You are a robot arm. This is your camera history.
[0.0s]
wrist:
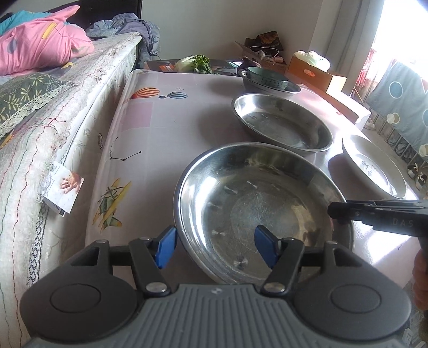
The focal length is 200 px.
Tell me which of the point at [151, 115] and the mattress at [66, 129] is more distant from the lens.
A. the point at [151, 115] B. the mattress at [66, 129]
A. the point at [151, 115]
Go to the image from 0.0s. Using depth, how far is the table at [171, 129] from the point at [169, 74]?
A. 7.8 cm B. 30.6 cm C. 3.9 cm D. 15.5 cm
B. 30.6 cm
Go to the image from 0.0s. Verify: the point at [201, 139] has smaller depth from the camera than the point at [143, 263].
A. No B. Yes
A. No
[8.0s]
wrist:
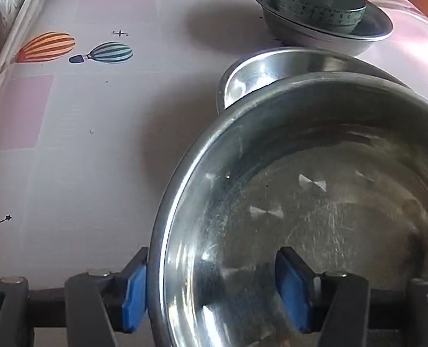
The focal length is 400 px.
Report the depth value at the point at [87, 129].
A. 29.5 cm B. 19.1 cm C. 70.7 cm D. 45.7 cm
A. 29.5 cm
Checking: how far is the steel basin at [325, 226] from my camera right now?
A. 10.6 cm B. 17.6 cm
B. 17.6 cm
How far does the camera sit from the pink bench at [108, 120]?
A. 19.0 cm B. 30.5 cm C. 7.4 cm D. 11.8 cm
B. 30.5 cm
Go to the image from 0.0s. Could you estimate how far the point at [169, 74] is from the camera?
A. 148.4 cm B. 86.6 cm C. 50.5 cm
C. 50.5 cm
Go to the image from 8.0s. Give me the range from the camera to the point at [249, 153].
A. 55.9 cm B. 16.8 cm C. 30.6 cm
B. 16.8 cm
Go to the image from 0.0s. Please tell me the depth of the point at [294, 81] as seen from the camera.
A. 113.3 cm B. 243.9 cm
A. 113.3 cm
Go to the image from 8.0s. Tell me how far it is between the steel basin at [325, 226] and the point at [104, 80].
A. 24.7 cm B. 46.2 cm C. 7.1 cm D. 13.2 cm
A. 24.7 cm
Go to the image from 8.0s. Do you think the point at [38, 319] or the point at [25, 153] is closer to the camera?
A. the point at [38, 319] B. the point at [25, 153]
A. the point at [38, 319]
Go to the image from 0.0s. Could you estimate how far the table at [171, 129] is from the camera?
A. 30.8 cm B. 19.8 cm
A. 30.8 cm
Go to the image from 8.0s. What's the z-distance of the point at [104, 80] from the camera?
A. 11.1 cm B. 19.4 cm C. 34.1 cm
C. 34.1 cm
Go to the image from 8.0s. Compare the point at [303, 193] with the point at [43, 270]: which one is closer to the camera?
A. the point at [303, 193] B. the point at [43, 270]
A. the point at [303, 193]
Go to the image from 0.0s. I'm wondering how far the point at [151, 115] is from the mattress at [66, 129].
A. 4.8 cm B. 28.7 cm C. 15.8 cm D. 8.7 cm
C. 15.8 cm
